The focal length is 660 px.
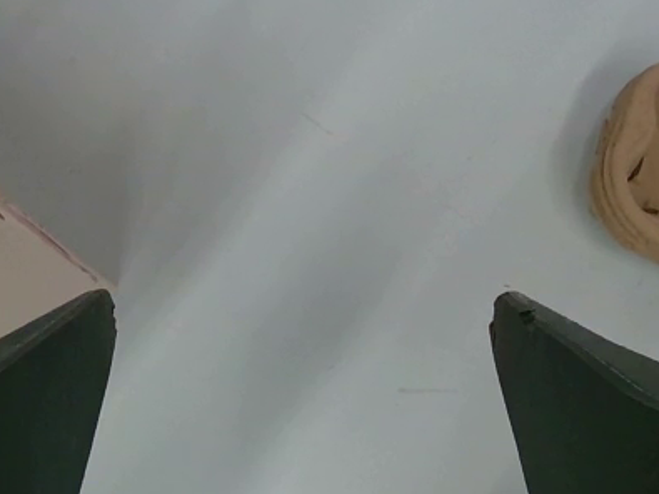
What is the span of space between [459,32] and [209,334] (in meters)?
0.23

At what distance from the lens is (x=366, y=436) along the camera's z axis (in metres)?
0.35

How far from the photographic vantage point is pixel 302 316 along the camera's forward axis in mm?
355

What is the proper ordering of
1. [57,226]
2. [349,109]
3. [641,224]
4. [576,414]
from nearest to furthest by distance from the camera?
1. [576,414]
2. [641,224]
3. [57,226]
4. [349,109]

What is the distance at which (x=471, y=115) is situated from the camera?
1.256 feet

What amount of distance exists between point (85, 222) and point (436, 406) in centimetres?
21.4

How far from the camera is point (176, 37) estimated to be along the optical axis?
371 mm

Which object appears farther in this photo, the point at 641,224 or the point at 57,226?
the point at 57,226

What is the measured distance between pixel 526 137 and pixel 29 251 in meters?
0.28

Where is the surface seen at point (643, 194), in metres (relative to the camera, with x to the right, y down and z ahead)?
(0.172, -0.029, 0.363)

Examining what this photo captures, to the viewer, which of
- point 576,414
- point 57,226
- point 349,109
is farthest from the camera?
point 349,109

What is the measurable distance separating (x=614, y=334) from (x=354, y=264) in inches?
5.99

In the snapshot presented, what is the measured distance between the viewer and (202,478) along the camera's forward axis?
0.34 metres

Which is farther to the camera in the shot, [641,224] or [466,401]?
[466,401]

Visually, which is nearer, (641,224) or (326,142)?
(641,224)

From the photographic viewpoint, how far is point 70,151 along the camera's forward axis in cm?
35.5

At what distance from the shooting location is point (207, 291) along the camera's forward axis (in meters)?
0.35

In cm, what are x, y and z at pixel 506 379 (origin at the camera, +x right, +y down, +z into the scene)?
(3.8, 2.9, 14.3)

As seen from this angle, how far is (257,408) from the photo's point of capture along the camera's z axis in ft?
1.13

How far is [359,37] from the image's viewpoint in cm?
38.3

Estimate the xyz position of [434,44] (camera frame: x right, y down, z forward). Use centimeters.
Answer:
(6.2, -12.1, 38.7)

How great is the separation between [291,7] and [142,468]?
27.0 centimetres

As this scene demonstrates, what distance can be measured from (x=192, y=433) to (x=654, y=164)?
29.1 cm
